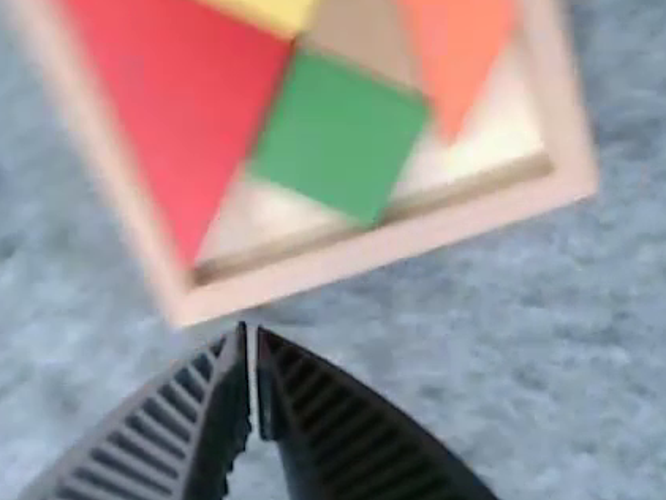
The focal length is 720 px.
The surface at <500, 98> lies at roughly 0.181 m from the camera.
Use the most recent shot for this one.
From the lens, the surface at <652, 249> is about 0.204 m away.
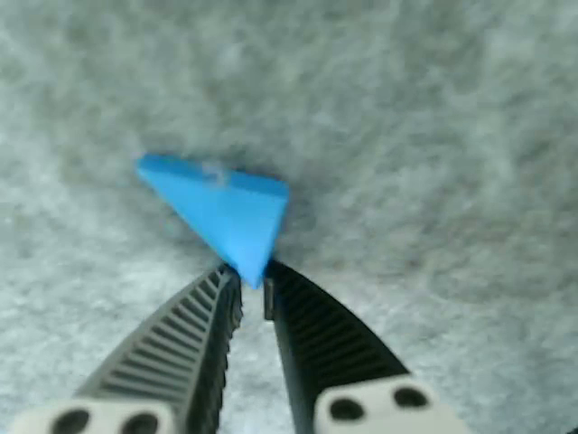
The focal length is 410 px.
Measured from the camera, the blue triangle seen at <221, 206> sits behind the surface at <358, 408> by 0.024 m.
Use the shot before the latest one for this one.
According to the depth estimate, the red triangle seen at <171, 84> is 0.169 m from the camera.
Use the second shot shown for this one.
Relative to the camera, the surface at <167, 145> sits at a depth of 0.088 m.
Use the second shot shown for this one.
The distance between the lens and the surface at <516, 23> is 0.084 m.
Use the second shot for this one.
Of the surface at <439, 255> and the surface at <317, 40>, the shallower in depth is the surface at <317, 40>.
